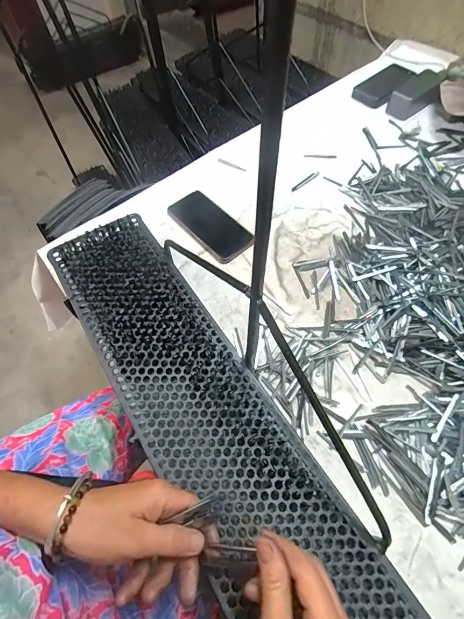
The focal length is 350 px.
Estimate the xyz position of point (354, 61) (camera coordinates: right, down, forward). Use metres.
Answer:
(0.414, -0.839, 1.126)

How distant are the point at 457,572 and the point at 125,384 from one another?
0.40m

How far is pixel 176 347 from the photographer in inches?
16.90

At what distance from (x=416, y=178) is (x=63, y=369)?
105.4 centimetres

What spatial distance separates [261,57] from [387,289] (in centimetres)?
110.0

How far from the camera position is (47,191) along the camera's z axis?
1437 millimetres

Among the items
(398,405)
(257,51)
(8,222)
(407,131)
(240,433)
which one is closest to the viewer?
(240,433)

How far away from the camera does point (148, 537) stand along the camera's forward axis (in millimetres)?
292

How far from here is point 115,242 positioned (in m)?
0.51

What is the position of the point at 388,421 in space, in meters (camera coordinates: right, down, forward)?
(0.197, 0.138, 0.450)

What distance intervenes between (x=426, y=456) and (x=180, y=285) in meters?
0.37

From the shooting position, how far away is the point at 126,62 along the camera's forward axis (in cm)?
198.2

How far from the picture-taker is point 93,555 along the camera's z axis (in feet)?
0.91

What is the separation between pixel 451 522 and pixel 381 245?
0.39 metres

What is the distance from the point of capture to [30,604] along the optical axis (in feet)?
0.91

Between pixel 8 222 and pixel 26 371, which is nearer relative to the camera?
pixel 26 371

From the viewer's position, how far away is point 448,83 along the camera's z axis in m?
0.73

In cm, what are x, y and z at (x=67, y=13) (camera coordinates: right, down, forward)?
(-88.6, -158.9, 178.9)

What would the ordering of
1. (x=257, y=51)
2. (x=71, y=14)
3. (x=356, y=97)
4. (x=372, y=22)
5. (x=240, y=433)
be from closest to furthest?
(x=240, y=433) < (x=356, y=97) < (x=372, y=22) < (x=257, y=51) < (x=71, y=14)

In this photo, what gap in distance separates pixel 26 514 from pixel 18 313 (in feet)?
3.63

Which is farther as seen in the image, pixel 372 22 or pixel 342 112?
pixel 372 22

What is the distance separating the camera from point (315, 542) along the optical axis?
34.3cm

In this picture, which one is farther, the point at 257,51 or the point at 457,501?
the point at 257,51
